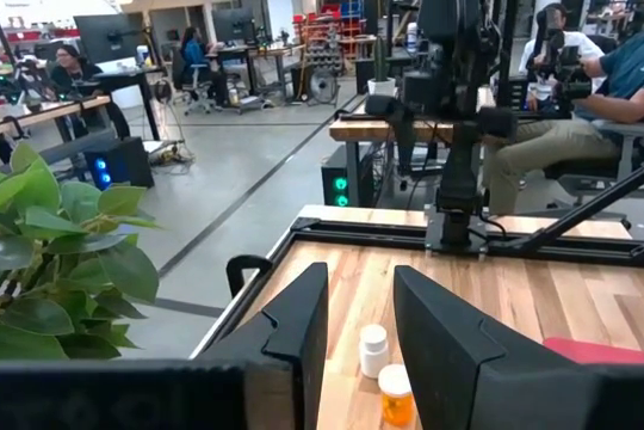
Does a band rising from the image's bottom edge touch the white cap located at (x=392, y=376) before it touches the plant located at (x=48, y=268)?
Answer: yes
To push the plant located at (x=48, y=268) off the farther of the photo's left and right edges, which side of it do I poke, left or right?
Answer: left
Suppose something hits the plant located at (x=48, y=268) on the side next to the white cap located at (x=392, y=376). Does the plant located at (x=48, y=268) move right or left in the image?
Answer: left
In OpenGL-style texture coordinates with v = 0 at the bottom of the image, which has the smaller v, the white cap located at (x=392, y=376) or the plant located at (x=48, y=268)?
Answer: the white cap
